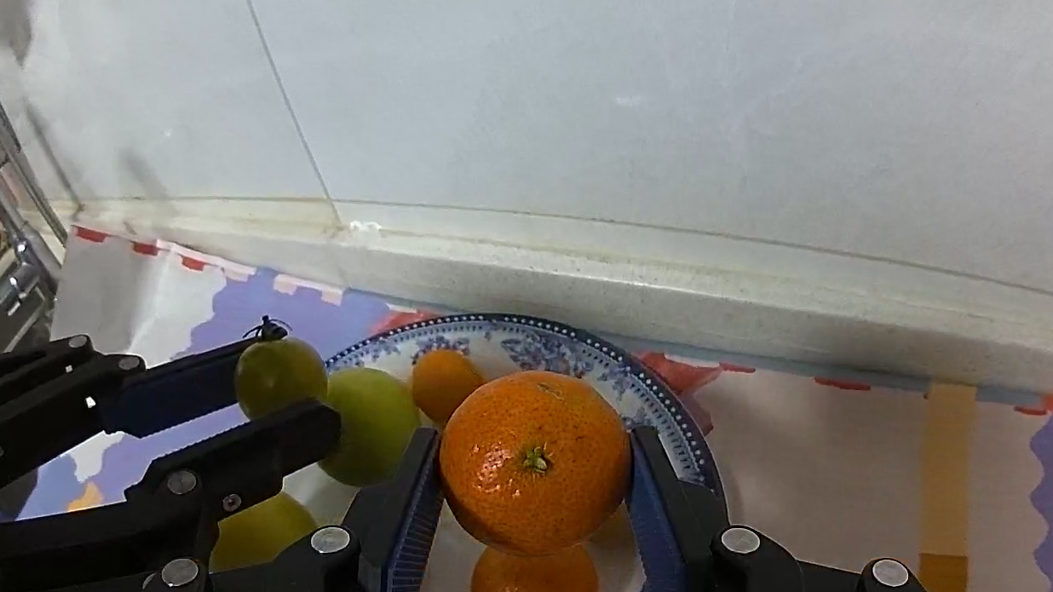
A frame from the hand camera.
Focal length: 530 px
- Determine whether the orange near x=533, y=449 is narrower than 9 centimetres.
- yes
